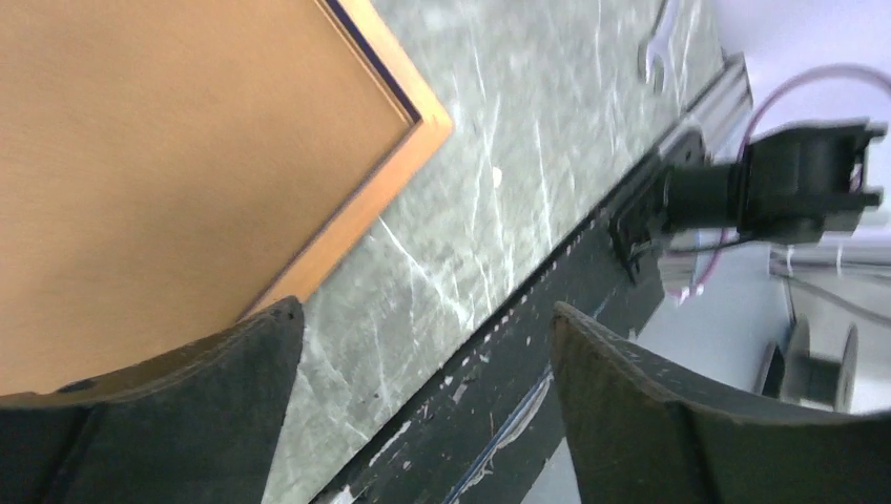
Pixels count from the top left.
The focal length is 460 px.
approach-axis distance from fingertips to the hardboard at (158, 158) - 53 millimetres
sideways offset of the hardboard at (158, 158) from fingertips - Left: 102 millimetres
